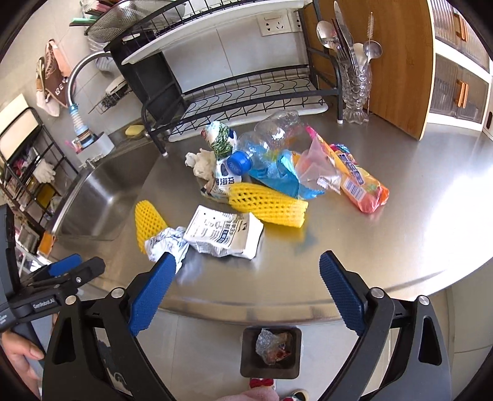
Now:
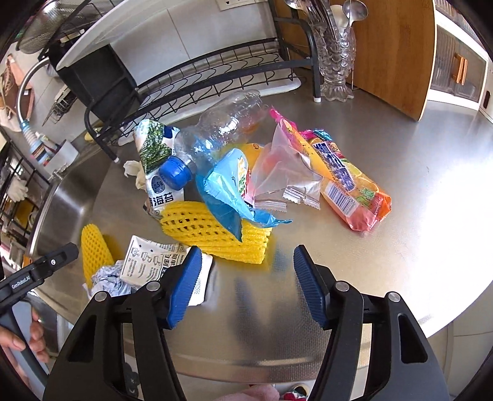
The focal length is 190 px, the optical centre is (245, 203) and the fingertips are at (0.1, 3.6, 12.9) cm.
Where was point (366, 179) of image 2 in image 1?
[372, 178]
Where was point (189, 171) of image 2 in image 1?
[251, 162]
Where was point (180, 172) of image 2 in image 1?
[245, 162]
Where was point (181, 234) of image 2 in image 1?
[244, 203]
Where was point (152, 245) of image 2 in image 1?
[216, 213]
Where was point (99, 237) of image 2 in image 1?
[154, 210]
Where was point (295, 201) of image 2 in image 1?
[324, 186]
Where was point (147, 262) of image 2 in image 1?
[209, 227]
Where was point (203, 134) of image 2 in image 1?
[263, 138]
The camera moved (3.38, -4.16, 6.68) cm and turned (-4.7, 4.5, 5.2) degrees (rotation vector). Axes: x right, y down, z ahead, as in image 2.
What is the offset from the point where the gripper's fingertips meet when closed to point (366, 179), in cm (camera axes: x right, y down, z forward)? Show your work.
Match in image 1: (372, 178)
Lens distortion: too large to triangulate
Depth ≈ 14.5 cm
Right of the camera ≈ 10.9 cm
Down from the camera ≈ -2.1 cm
From the fingertips = (right, down, depth) − fingertips = (10.9, -2.1, 14.5) − (0.1, 3.6, 12.9) = (10.8, -5.7, 1.6) cm
Would the fingertips close on that exact spot? no
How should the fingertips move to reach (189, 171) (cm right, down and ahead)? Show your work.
Match in image 1: (251, 162)
Lens distortion: small
Without the rotation = (251, 162) rotated by (4.7, -4.5, -5.2) degrees = (232, 146)
Disparity in x = 232 − 189 = 43 px
Pixels from centre = 232 − 245 = -13 px
Depth = (focal length × move right − pixels from centre × move ahead) ÷ disparity = (190 × 3.38 − (-13) × 6.68) ÷ 43 = (642.2 − (-86.84)) ÷ 43 = 729.04 ÷ 43 = 17.0 cm
Right of the camera ≈ -5.2 cm
Down from the camera ≈ -2.9 cm
From the fingertips = (right, down, depth) − fingertips = (-5.2, -2.9, 17.0) − (0.1, 3.6, 12.9) = (-5.3, -6.5, 4.1) cm
Would the fingertips close on that exact spot? no
